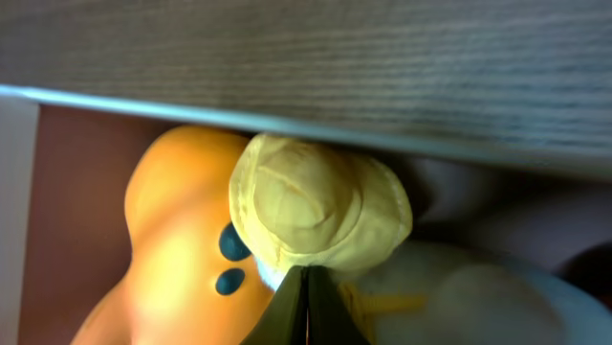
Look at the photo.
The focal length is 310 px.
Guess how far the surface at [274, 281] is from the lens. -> Roughly 8.7 cm
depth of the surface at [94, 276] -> Roughly 10.6 cm
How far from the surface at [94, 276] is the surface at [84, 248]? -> Roughly 1.1 cm
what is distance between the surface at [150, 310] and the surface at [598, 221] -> Roughly 13.7 cm
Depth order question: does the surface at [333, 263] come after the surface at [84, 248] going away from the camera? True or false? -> False
